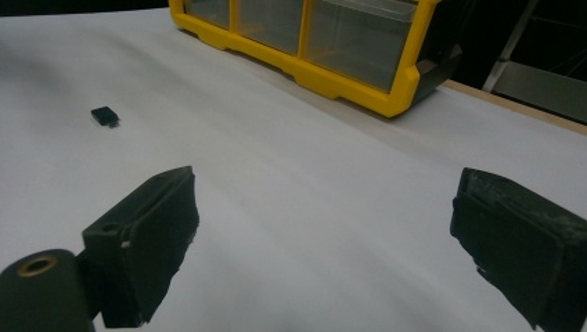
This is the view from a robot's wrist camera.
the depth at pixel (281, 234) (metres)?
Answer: approx. 0.178 m
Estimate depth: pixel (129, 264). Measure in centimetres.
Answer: approx. 6.1 cm
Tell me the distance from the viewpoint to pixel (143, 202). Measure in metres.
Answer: approx. 0.070 m
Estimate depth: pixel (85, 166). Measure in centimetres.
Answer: approx. 20.8 cm
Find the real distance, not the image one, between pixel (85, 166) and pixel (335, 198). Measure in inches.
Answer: approx. 6.9 in
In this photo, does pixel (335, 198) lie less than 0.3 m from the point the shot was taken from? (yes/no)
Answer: yes
